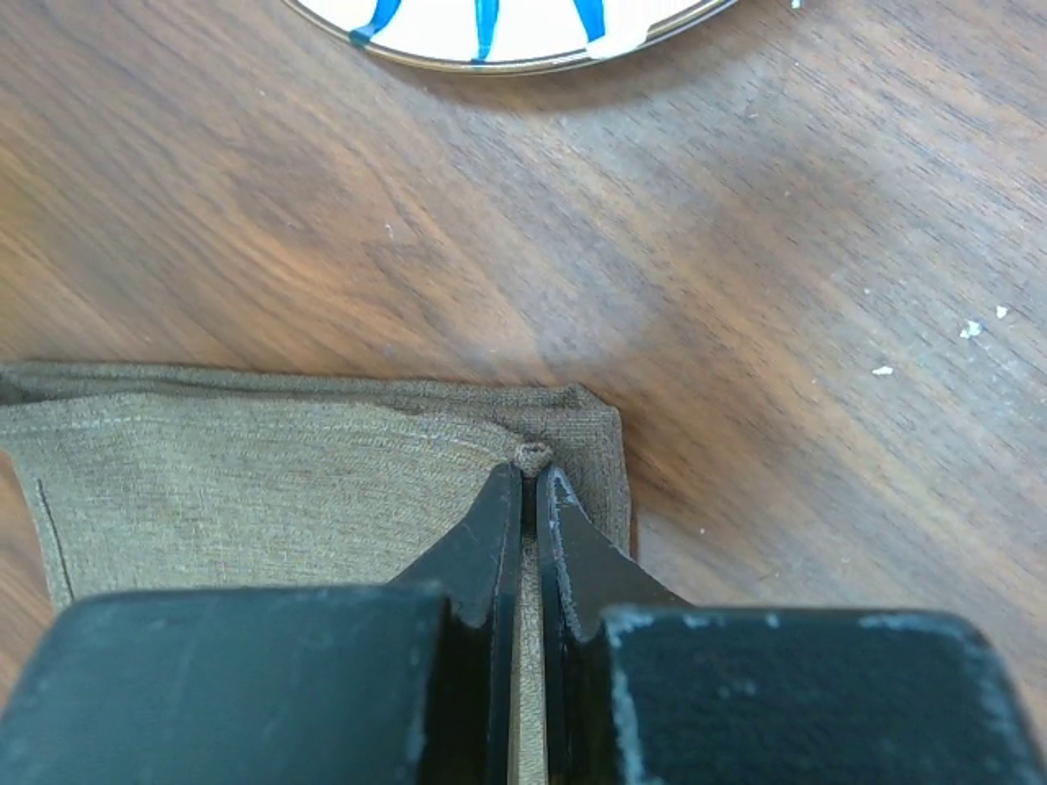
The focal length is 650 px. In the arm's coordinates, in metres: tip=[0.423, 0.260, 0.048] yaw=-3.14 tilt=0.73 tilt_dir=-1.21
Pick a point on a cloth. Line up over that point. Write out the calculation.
Cloth: pixel (169, 478)
Going straight down, the gripper lands at: (557, 453)
Error right in the picture ~ -0.140 m
Error up in the picture ~ -0.023 m
Picture right, in the arm's axes = (cos(yaw), sin(yaw)) = (cos(-3.14), sin(-3.14)) = (-1.000, -0.002)
Picture up, in the arm's axes = (-sin(yaw), cos(yaw)) = (0.002, -1.000)
Move = error right * picture right + error up * picture up = -0.140 * (-1.000, -0.002) + (-0.023) * (0.002, -1.000) = (0.140, 0.023) m
Goal = tip + move = (0.423, 0.260) + (0.140, 0.023) = (0.563, 0.283) m
Length of the move = sqrt(0.140**2 + 0.023**2) = 0.142 m
Lined up to begin with (within 0.02 m)? 0.142 >= 0.02, so no
